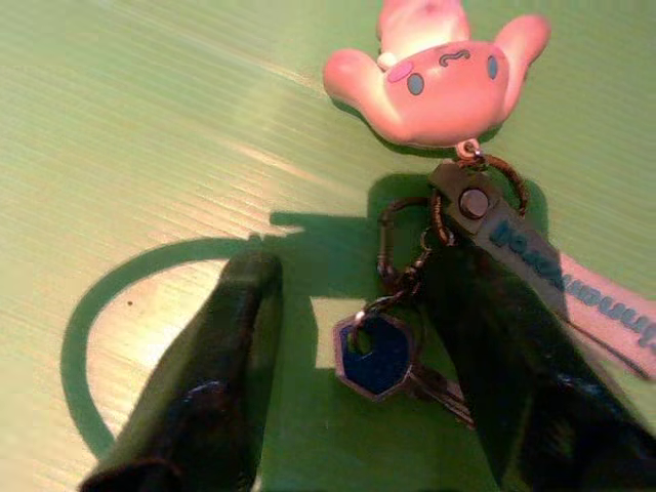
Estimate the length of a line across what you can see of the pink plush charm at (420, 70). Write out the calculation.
True span: about 4.5 cm
Opposite edges: (332, 53), (519, 90)
Span in pixels = sqrt((519 - 332)^2 + (90 - 53)^2) = 191 px
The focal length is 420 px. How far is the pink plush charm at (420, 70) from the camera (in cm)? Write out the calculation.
Depth = focal length * true span / span in pixels = 420 * 4.5 / 191 = 9.9 cm
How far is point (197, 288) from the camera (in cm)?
10.6
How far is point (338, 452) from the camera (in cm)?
9.8
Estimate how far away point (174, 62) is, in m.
0.113
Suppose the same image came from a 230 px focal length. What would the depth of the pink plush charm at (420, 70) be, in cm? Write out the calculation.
Depth = focal length * true span / span in pixels = 230 * 4.5 / 191 = 5.4 cm
